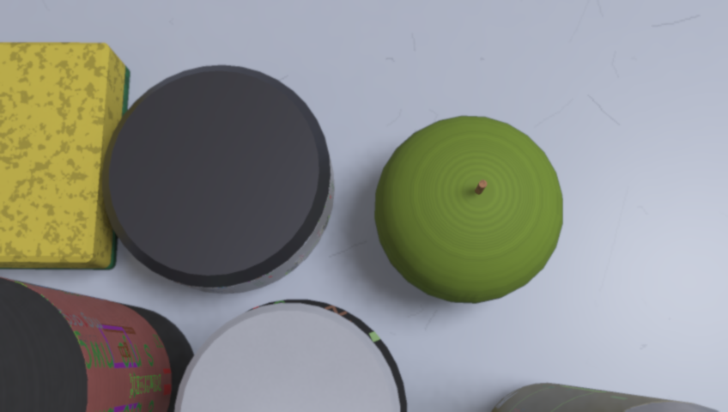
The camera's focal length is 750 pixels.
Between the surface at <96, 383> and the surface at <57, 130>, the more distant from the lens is the surface at <57, 130>.
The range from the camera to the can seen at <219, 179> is 27.5 cm.
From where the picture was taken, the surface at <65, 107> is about 28.8 cm away.
